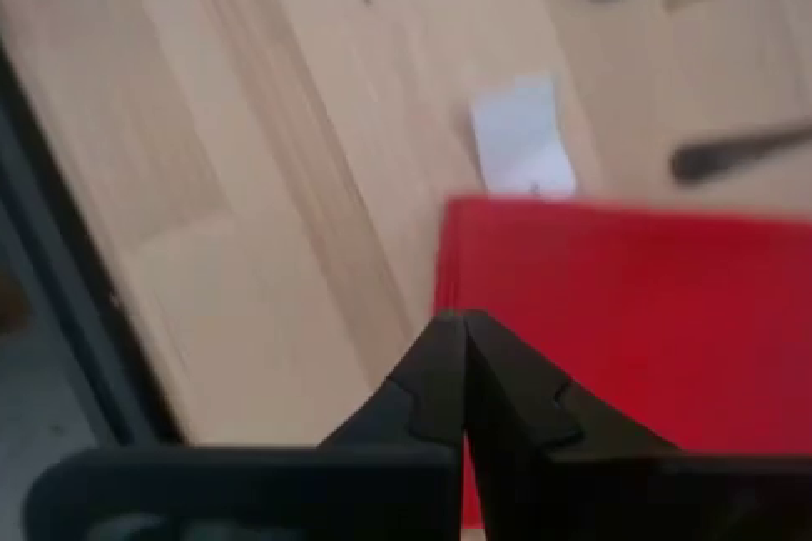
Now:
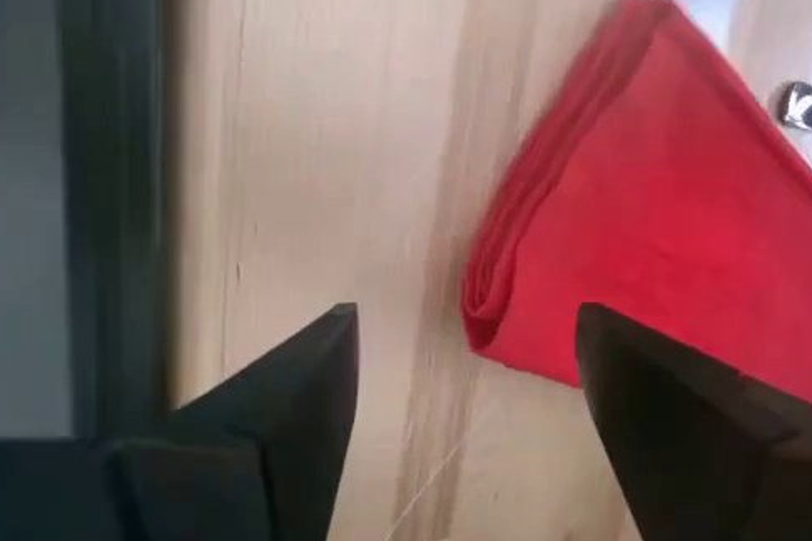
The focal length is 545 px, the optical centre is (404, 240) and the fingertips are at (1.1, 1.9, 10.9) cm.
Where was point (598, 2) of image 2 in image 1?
[428, 205]
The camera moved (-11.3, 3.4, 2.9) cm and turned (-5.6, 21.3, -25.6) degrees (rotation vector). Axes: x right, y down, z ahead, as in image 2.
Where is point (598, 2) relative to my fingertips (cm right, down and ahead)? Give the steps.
Match in image 1: (428, 205)
Lens distortion: small
With the camera's turn undone = (428, 205) rotated by (5.6, -21.3, 25.6) degrees = (251, 117)
Shift in x = 251 − 598 = -347 px
Pixels from centre = 251 − 404 = -153 px
Depth = (focal length × move right − pixels from centre × move ahead) / shift = (545 × (-11.3) − (-153) × 2.9) / (-347) = (-6158.5 − (-443.7)) / (-347) = -5714.8 / (-347) = 16.5 cm
Right of the camera = (x − centre x) × depth / focal length = (598 − 404) × 16.5 / 545 = 5.9 cm
Down from the camera = (y − centre y) × depth / focal length = (2 − 240) × 16.5 / 545 = -7.2 cm
From the fingertips = (right, down, depth) − fingertips = (5.9, -7.2, 16.5) − (1.1, 1.9, 10.9) = (4.8, -9.1, 5.6) cm
Is that point where the fingertips would close? no
